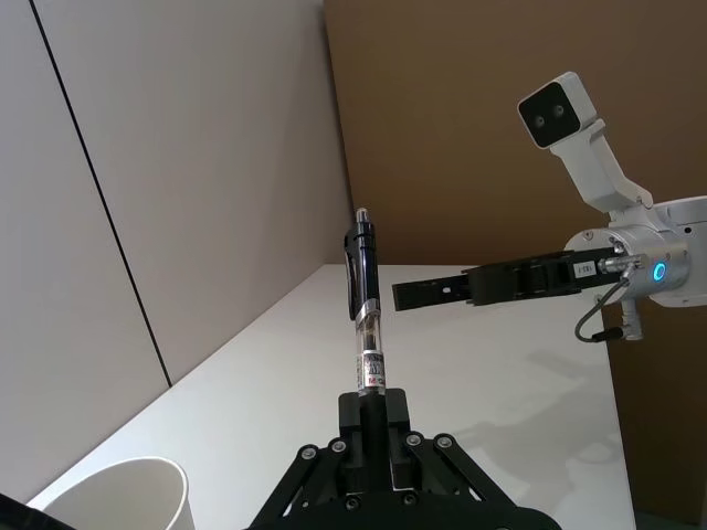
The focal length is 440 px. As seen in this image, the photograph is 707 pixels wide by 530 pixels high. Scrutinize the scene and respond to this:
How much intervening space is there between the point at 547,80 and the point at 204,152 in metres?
0.566

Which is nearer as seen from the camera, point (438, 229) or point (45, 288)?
point (45, 288)

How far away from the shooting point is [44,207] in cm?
43.7

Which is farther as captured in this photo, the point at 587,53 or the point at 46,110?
the point at 587,53

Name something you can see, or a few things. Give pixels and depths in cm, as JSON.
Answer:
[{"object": "pen", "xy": [366, 315], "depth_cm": 19.1}]

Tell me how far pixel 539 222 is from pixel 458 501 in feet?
2.517

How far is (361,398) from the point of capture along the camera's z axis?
0.176 meters

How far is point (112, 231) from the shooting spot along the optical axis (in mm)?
505

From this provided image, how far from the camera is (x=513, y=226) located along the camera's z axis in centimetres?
83.8

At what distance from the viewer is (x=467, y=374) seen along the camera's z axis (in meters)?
0.524

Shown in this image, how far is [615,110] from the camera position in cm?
69.5

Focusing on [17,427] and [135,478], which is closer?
[135,478]

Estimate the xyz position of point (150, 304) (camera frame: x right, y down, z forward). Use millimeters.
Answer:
(-263, 59, 555)

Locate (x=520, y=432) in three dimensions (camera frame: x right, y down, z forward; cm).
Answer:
(16.2, 17.0, 42.3)

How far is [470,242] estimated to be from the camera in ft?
2.917

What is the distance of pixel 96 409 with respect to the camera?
488 mm

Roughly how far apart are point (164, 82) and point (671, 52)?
0.724 meters

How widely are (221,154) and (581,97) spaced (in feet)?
1.650
